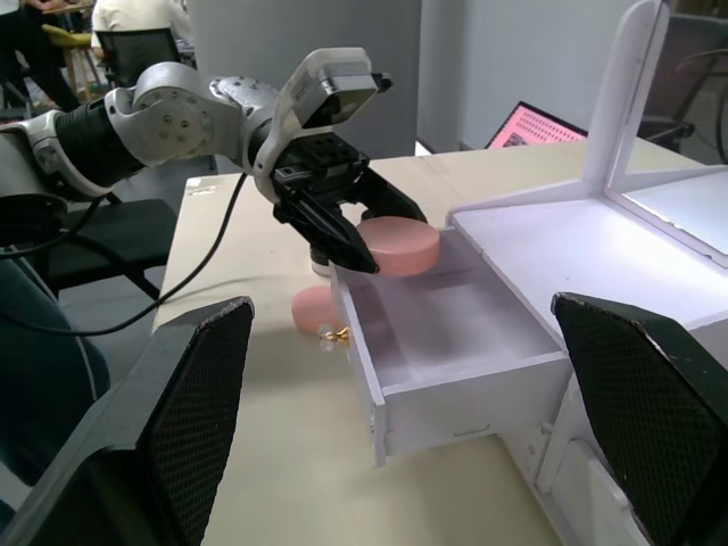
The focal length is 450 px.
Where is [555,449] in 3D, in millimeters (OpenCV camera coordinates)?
(103, 97, 237)

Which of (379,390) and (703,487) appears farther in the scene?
(379,390)

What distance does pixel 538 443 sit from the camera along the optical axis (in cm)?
24.8

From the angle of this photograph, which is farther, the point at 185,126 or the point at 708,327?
the point at 185,126

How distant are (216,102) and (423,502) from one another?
29.1 cm

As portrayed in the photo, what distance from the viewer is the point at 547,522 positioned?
0.25 metres

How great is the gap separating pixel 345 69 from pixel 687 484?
24.3 cm

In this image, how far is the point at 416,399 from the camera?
20.5cm

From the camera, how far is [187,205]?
0.62m

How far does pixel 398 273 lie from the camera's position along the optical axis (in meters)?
0.26

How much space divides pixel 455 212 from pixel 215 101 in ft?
0.61

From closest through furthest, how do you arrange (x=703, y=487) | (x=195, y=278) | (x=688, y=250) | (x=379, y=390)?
(x=703, y=487), (x=379, y=390), (x=688, y=250), (x=195, y=278)

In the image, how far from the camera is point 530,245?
0.29 meters

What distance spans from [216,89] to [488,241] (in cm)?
21.7

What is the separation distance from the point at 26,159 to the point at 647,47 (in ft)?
1.42

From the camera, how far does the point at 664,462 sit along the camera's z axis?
0.07 meters

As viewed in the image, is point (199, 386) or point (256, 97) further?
point (256, 97)

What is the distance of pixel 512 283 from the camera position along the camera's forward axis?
0.836 feet

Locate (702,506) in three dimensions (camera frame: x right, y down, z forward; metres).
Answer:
(0.047, 0.033, 0.061)

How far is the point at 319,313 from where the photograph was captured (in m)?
0.40

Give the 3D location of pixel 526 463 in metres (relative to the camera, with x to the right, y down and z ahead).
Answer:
(0.097, 0.116, 0.265)

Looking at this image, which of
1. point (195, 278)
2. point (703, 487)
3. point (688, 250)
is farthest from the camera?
point (195, 278)

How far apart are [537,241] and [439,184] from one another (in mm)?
392
